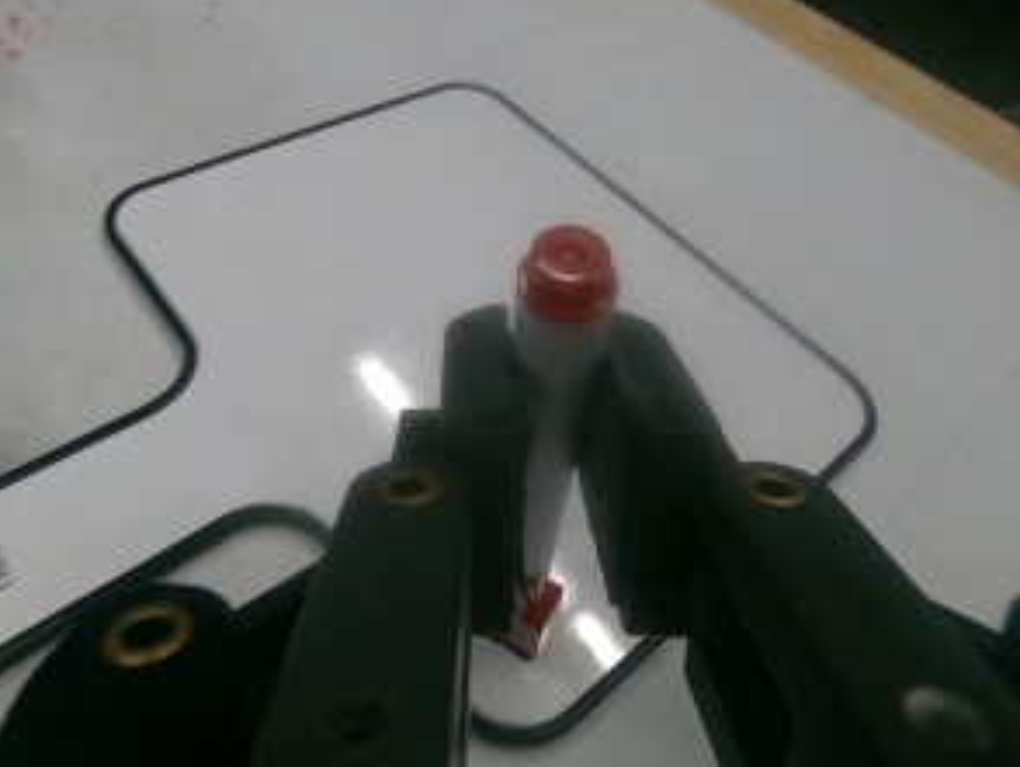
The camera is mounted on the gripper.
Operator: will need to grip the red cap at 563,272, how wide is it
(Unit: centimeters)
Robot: 1.1 cm, roughly.
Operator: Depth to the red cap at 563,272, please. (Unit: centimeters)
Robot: Looks like 8.5 cm.
